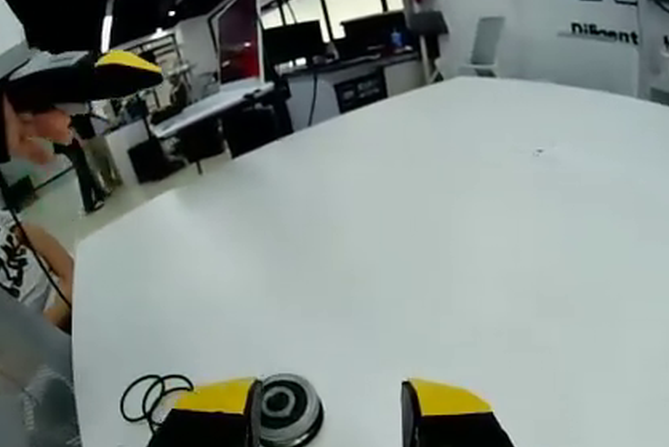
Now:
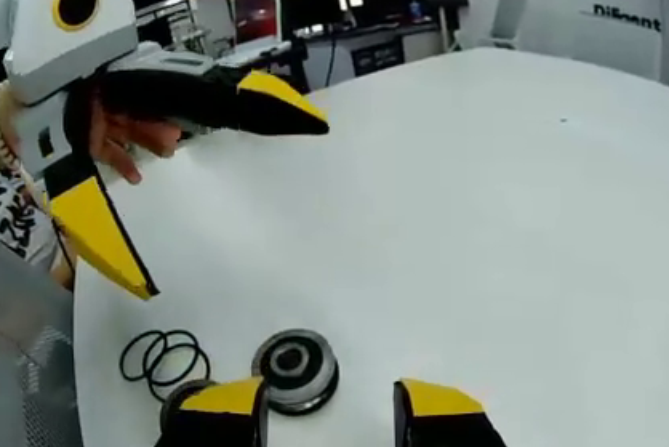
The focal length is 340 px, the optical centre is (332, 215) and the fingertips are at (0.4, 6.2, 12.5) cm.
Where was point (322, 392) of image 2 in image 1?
[309, 429]
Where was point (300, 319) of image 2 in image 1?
[284, 356]
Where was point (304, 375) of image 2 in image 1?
[291, 415]
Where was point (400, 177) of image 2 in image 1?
[382, 216]
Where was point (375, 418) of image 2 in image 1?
out of view
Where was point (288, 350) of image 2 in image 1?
[276, 393]
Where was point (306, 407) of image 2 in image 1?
[295, 443]
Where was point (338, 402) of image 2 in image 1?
[325, 438]
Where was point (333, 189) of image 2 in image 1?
[317, 229]
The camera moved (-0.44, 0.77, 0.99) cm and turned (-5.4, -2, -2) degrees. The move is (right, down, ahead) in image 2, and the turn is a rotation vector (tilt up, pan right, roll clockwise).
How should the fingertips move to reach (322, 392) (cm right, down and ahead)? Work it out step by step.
Match in image 1: (309, 429)
Lens distortion: too large to triangulate
Estimated depth ~ 14.3 cm
Right of the camera ~ -0.5 cm
Down from the camera ~ 8.2 cm
From the fingertips = (right, down, depth) - fingertips = (-0.5, 8.2, 14.3) - (0.4, 6.2, 12.5) = (-0.9, 2.0, 1.8) cm
Would the fingertips close on that exact spot? no
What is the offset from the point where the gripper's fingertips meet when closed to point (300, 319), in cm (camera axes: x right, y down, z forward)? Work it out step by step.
Match in image 1: (284, 356)
Lens distortion: small
With the camera's turn undone = (284, 356) rotated by (5.4, 2, 2) degrees = (293, 318)
Disparity in x = 293 - 300 = -7 px, too small to triangulate
Estimated depth ~ 19.8 cm
Right of the camera ~ -1.9 cm
Down from the camera ~ 6.3 cm
From the fingertips = (right, down, depth) - fingertips = (-1.9, 6.3, 19.8) - (0.4, 6.2, 12.5) = (-2.3, 0.1, 7.3) cm
Would the fingertips close on that exact spot? no
